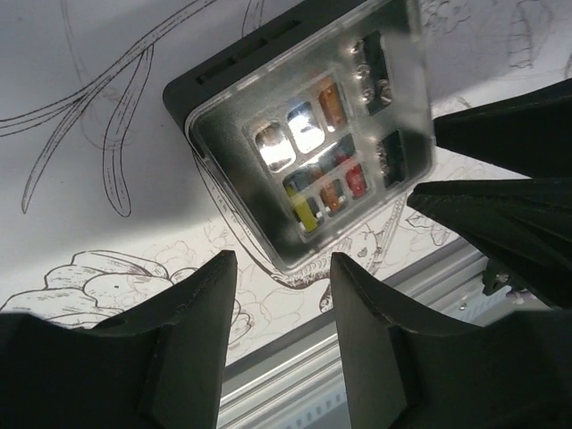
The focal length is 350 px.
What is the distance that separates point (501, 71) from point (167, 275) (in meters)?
0.220

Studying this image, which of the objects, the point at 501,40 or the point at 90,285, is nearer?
the point at 90,285

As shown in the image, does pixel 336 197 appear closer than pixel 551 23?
Yes

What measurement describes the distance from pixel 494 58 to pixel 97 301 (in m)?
0.243

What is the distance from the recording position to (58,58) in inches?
4.14

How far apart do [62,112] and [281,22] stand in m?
0.080

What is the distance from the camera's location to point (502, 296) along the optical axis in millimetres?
412

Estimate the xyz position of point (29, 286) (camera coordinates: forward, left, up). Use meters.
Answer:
(0.139, 0.103, -0.028)

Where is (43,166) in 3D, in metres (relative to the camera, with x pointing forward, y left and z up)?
(0.119, 0.083, 0.017)

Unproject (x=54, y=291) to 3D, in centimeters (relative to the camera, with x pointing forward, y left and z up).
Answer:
(14.6, 9.7, -3.2)

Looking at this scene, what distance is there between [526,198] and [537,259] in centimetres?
3.9

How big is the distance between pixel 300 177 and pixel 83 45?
3.17 inches

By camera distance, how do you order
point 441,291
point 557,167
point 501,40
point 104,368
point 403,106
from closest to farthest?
point 104,368, point 403,106, point 557,167, point 501,40, point 441,291

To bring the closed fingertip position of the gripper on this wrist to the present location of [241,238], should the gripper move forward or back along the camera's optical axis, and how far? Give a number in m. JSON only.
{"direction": "forward", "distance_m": 0.029}

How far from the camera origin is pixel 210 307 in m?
0.102

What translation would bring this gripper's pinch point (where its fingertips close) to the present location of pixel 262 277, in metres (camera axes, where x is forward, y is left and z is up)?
(0.052, 0.008, -0.018)

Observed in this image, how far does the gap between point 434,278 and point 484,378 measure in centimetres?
29.5

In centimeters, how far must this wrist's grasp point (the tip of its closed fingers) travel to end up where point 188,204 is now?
4.4

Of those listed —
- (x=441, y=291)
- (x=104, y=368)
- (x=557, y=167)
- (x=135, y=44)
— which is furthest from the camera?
(x=441, y=291)

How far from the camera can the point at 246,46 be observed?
0.395 feet

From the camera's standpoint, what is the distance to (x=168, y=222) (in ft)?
0.504

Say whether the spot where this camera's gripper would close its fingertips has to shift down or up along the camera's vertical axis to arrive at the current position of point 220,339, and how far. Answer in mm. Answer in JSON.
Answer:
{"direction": "down", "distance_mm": 23}

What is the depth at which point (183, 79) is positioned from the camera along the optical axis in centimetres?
11.9

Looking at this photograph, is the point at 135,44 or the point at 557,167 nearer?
the point at 135,44

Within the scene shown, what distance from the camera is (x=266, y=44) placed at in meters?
0.116

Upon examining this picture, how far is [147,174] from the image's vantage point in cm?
13.8

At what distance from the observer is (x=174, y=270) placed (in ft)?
0.555
